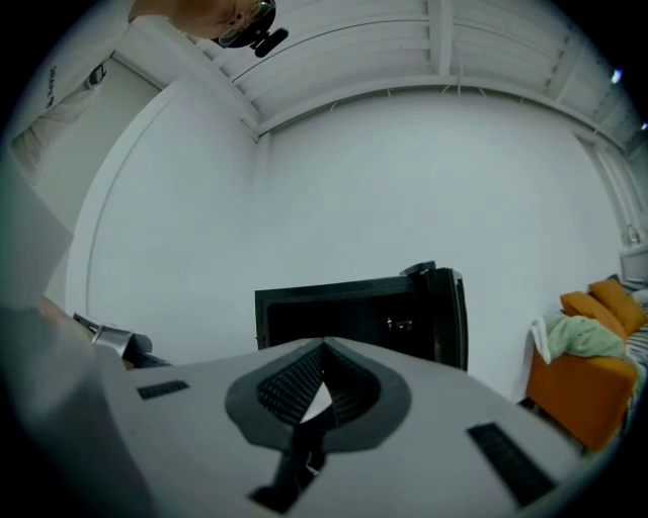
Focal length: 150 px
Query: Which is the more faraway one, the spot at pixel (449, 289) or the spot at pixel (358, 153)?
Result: spot at pixel (358, 153)
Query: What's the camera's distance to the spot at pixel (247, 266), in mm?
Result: 1082
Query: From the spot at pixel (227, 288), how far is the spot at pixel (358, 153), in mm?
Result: 1322
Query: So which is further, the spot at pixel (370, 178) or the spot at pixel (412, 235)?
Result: spot at pixel (370, 178)
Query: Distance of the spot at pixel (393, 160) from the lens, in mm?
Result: 892
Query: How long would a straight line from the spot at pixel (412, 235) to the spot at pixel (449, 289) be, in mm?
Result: 675
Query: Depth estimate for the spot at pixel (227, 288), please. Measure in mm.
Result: 889
